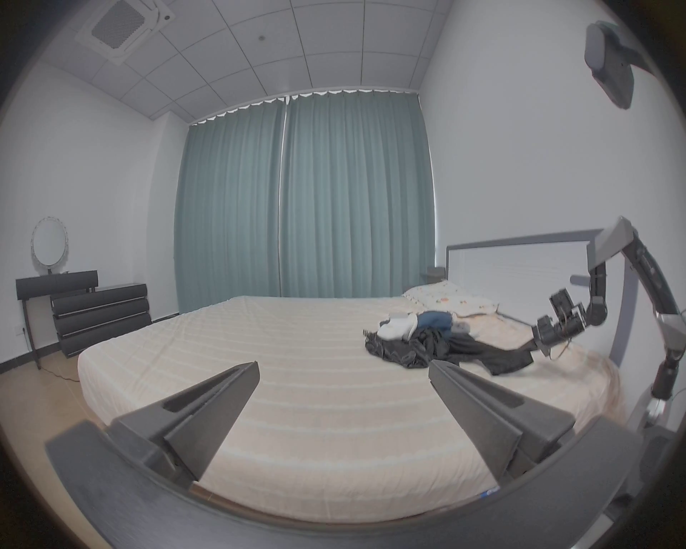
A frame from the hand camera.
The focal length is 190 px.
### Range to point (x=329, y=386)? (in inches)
18.2 in

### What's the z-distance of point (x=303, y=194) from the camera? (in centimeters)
189.9 cm

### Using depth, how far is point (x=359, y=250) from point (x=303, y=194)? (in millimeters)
865 mm

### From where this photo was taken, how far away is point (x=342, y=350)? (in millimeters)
678 mm

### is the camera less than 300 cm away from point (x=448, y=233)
yes

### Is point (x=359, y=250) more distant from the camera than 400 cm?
no

